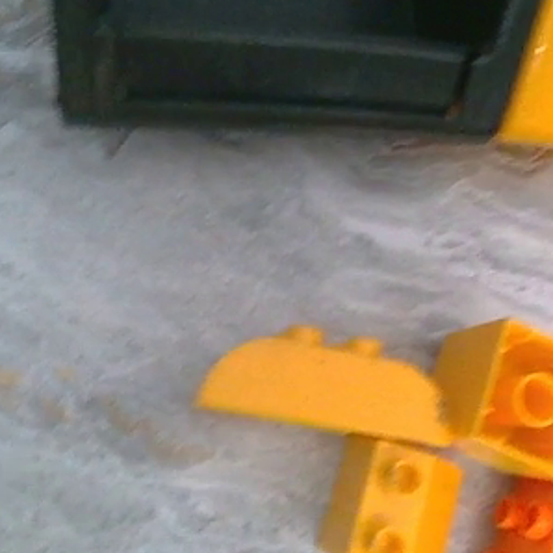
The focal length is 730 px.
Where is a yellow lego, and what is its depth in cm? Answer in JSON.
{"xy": [388, 518], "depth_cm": 17.6}
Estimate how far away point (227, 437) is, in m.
0.199
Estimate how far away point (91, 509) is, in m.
0.186
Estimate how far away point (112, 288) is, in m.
0.201
